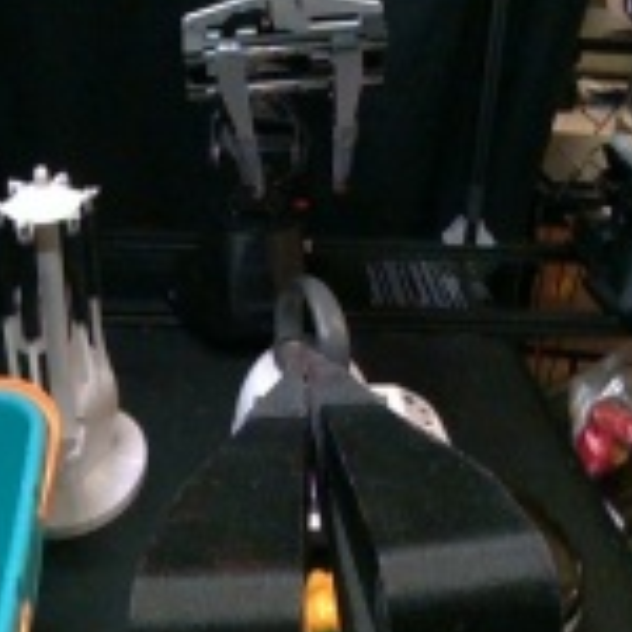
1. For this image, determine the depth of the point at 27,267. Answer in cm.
It's roughly 50.8cm from the lens.
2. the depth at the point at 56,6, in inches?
36.2in, roughly.
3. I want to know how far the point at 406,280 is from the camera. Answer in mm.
I'd say 949mm.
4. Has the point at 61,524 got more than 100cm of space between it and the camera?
no
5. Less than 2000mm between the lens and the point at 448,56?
yes
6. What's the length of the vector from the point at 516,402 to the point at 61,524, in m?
Just about 0.478m.
